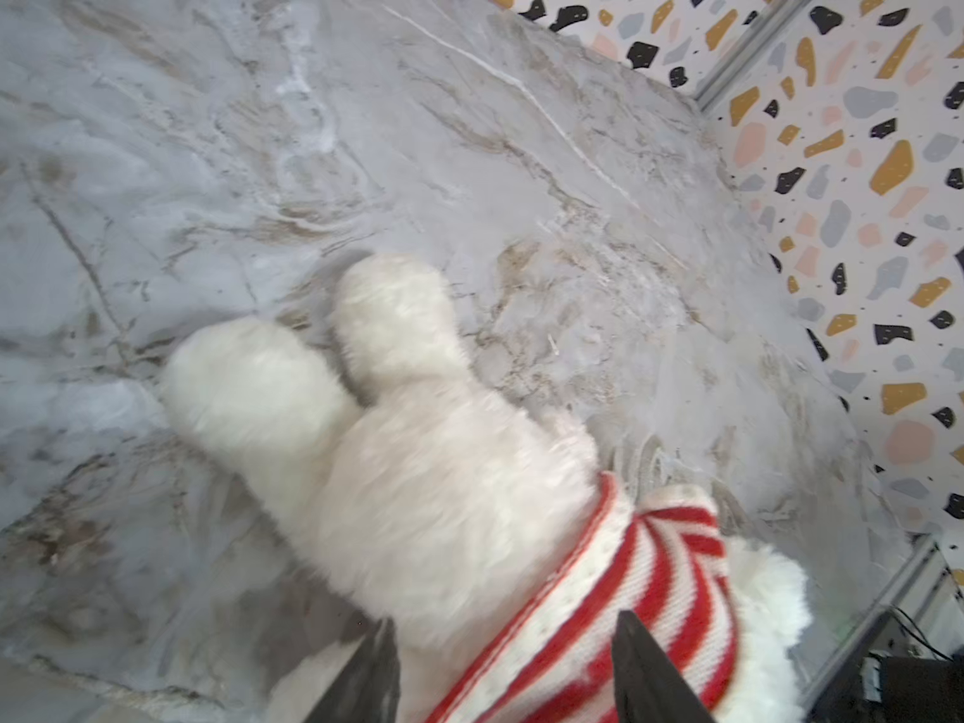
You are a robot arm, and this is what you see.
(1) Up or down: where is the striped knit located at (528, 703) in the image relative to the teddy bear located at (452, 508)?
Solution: down
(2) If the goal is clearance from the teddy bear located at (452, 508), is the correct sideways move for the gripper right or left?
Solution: right
